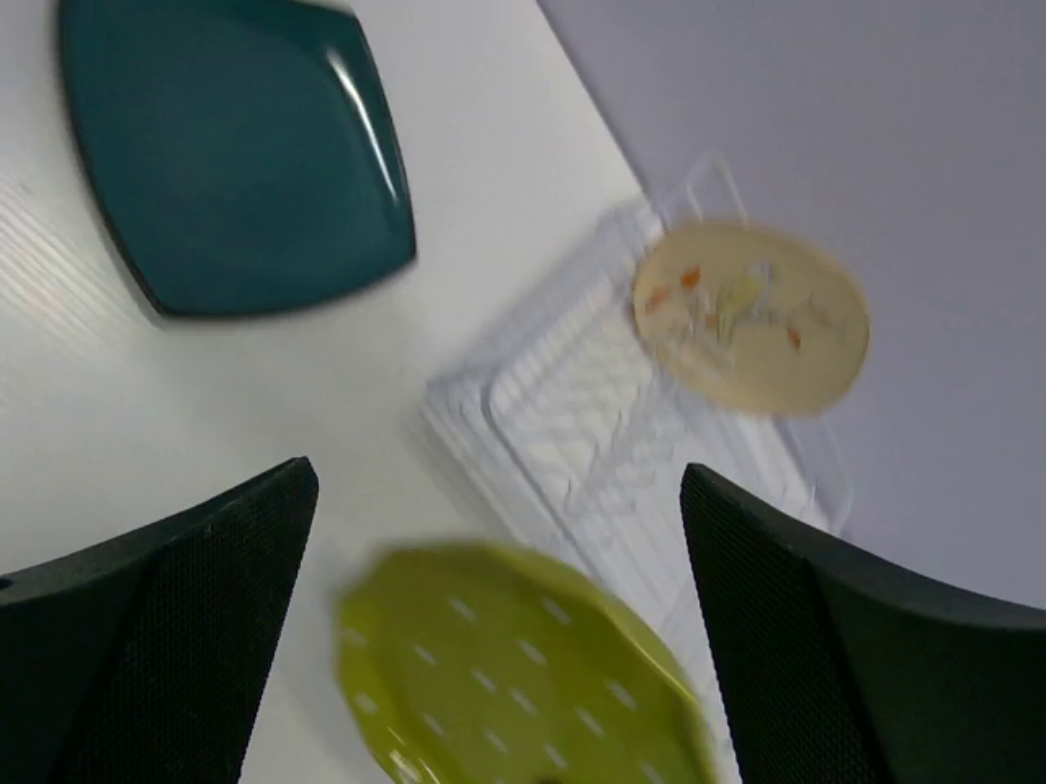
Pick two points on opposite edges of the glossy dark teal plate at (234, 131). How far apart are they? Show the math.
Physical size ≈ 18.4 cm
Opposite edges: (87, 171), (389, 116)
Size in the image = √((389 - 87)² + (171 - 116)²) = 307 px
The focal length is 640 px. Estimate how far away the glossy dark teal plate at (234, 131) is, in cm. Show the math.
Distance = focal length × physical size / size in the image = 640 × 18.4 / 307 = 38.4 cm
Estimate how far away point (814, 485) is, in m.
0.812
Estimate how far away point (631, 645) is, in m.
0.263
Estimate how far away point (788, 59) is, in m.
0.463
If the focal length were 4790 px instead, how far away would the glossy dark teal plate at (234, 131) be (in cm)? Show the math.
Distance = focal length × physical size / size in the image = 4790 × 18.4 / 307 = 287.1 cm
